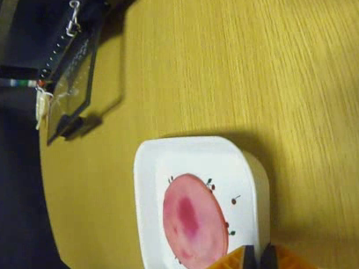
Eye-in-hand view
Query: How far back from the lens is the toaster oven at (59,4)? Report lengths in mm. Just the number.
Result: 295
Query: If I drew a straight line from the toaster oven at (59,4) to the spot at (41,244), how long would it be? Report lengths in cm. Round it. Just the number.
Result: 108
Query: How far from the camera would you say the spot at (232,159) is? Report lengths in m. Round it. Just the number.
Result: 0.18
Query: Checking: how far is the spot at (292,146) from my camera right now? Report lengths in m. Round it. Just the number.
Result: 0.16
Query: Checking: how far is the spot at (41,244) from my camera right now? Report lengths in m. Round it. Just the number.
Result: 1.02
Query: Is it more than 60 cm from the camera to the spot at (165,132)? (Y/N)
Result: N.
